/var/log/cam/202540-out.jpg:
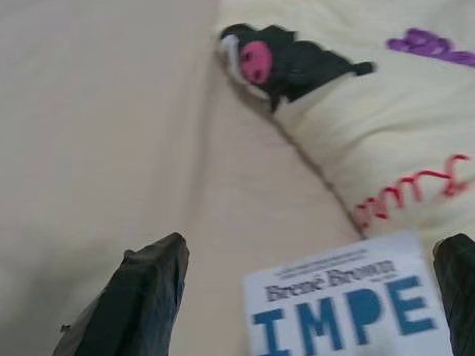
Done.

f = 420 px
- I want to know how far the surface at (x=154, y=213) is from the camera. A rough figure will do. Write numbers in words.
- forty centimetres
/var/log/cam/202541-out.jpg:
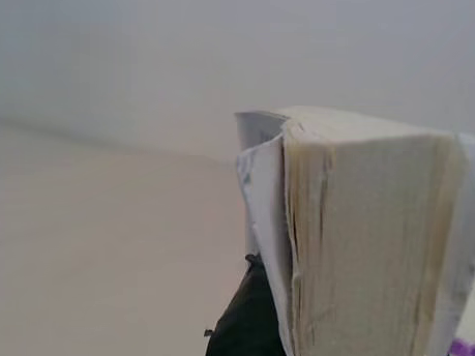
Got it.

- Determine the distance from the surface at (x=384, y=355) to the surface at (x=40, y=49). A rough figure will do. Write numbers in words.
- one hundred centimetres
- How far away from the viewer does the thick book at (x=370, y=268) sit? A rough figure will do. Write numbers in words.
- six centimetres
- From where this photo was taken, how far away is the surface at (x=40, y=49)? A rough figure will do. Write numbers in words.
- ninety-two centimetres
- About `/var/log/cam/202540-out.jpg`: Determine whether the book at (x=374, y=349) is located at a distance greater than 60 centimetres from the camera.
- nope
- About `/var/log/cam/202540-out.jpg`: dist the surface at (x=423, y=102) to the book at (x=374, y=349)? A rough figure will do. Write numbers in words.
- nineteen centimetres
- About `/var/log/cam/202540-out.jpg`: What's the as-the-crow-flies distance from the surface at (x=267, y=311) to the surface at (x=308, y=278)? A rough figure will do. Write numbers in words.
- four centimetres
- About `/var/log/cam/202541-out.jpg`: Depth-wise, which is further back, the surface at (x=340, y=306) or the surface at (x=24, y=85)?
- the surface at (x=24, y=85)
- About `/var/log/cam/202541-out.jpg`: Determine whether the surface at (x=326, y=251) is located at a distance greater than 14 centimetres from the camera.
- nope
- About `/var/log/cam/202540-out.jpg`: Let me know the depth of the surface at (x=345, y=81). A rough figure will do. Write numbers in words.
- thirty-five centimetres
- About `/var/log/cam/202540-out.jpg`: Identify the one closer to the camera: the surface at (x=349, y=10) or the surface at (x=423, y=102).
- the surface at (x=423, y=102)
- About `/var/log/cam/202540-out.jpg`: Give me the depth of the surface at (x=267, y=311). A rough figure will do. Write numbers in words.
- thirty-two centimetres
